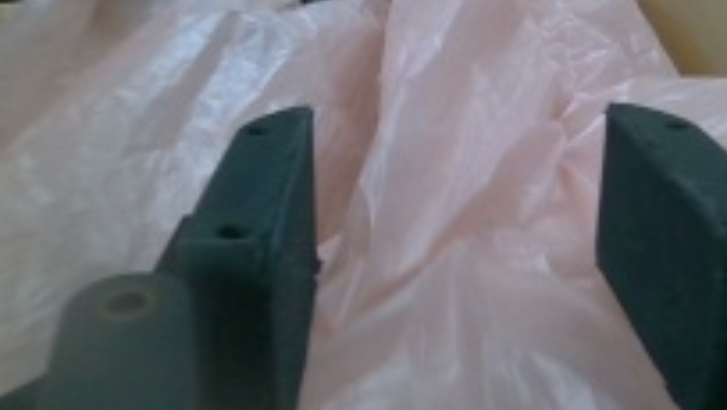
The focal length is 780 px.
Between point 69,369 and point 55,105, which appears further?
point 55,105

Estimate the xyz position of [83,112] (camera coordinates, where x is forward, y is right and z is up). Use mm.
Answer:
(130, -47, 16)

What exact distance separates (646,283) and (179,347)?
0.057 m

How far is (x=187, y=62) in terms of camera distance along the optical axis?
0.137 metres

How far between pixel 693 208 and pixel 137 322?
5.5 cm

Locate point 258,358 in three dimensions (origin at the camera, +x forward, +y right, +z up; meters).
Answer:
(0.078, -0.010, -0.015)

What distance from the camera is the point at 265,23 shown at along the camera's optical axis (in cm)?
14.9

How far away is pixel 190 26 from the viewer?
0.138 metres

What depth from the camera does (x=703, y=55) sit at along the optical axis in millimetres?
192

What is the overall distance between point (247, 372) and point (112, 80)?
74mm

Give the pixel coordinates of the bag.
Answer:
(457, 180)

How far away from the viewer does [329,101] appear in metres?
0.159

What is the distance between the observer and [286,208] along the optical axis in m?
0.083

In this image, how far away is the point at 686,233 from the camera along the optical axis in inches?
3.19

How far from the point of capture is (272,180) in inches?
3.37
